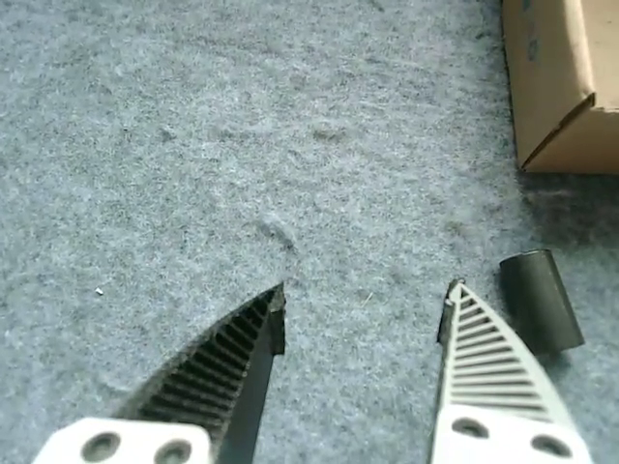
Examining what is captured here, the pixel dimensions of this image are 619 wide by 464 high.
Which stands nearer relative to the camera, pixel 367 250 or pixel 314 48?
pixel 367 250

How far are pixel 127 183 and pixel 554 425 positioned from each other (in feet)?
0.573

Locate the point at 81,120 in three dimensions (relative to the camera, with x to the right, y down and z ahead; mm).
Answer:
(-104, -51, 200)

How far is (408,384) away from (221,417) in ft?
0.304

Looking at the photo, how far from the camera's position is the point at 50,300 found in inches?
6.92

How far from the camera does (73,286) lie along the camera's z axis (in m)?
0.177

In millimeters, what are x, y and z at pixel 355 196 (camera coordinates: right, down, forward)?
(19, -15, 180)

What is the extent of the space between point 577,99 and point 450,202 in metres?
0.059

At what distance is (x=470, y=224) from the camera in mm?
173

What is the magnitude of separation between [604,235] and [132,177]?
0.193 m

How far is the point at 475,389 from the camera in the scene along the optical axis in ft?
0.282

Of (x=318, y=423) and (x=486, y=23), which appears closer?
(x=318, y=423)

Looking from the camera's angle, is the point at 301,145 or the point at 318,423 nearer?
the point at 318,423

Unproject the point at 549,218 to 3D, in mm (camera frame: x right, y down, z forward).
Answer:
(94, -5, 171)

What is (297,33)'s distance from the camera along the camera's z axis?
206 millimetres

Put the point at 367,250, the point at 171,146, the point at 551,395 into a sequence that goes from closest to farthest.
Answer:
1. the point at 551,395
2. the point at 367,250
3. the point at 171,146

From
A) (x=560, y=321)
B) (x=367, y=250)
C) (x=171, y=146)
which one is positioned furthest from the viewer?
(x=171, y=146)

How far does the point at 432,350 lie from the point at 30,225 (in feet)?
0.565

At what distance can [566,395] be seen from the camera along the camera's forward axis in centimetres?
15.3

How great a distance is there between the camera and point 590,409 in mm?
151

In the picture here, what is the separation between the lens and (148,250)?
0.588ft

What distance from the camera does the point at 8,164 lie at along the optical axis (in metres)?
0.196

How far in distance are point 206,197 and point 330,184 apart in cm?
5.3
